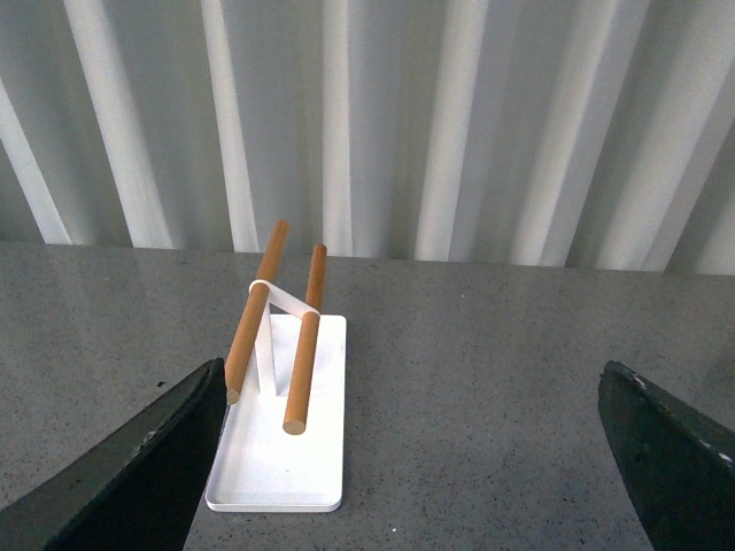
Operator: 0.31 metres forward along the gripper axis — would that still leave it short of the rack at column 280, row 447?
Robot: nope
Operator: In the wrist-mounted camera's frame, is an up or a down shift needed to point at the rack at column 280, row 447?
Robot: down
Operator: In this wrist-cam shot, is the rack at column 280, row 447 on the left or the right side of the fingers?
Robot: left
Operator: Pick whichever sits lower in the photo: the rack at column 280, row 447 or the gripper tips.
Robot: the rack at column 280, row 447
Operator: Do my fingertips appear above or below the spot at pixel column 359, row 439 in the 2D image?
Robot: above
